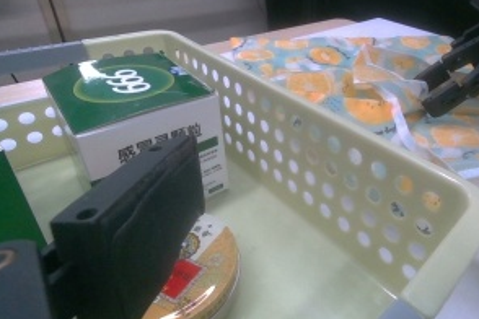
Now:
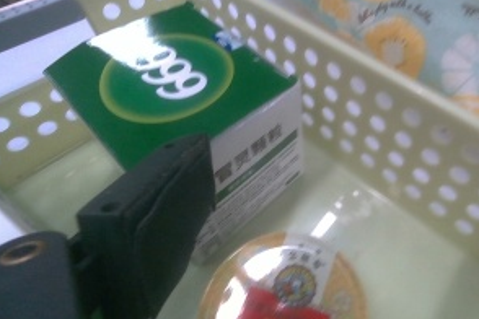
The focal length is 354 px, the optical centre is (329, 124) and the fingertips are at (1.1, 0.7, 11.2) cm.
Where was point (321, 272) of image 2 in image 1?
[207, 239]
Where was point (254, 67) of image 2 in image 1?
[189, 84]
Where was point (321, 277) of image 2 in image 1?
[205, 242]
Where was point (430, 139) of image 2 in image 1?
[309, 138]
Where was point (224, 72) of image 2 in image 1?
[165, 84]
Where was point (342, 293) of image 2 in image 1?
[218, 255]
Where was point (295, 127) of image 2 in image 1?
[215, 134]
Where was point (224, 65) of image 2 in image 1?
[167, 81]
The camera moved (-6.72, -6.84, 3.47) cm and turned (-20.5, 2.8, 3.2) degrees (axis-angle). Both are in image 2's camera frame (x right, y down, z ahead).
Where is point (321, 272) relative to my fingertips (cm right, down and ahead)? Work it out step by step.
Match in image 1: (207, 239)
Lens distortion: small
With the camera's turn undone = (207, 239) rotated by (20.5, -2.8, -3.2) degrees = (197, 116)
Parallax in y = 116 - 272 = -156 px
Pixels from centre = 116 - 124 = -8 px
Depth = (focal length × move down - pixels from centre × move ahead) / parallax = (354 × (-6.84) - (-8) × 3.47) / (-156) = (-2421.36 - (-27.76)) / (-156) = -2393.6 / (-156) = 15.3 cm
Right of the camera = (x - centre x) × depth / focal length = (321 - 329) × 15.3 / 354 = -0.3 cm
Down from the camera = (y - centre y) × depth / focal length = (272 - 124) × 15.3 / 354 = 6.4 cm
From the fingertips = (right, down, depth) - fingertips = (-0.3, 6.4, 15.3) - (1.1, 0.7, 11.2) = (-1.4, 5.7, 4.1) cm
Between the fingers? no
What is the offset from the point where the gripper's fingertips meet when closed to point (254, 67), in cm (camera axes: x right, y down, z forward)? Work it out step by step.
Match in image 1: (189, 84)
Lens distortion: small
With the camera's turn undone = (189, 84) rotated by (20.5, -2.8, -3.2) degrees = (145, -48)
Parallax in y = -48 - 67 = -115 px
Pixels from centre = -48 - 124 = -172 px
Depth = (focal length × move down - pixels from centre × move ahead) / parallax = (354 × (-6.84) - (-172) × 3.47) / (-115) = (-2421.36 - (-596.84)) / (-115) = -1824.52 / (-115) = 15.9 cm
Right of the camera = (x - centre x) × depth / focal length = (254 - 329) × 15.9 / 354 = -3.4 cm
Down from the camera = (y - centre y) × depth / focal length = (67 - 124) × 15.9 / 354 = -2.6 cm
From the fingertips = (right, down, depth) - fingertips = (-3.4, -2.6, 15.9) - (1.1, 0.7, 11.2) = (-4.5, -3.3, 4.7) cm
Between the fingers? no
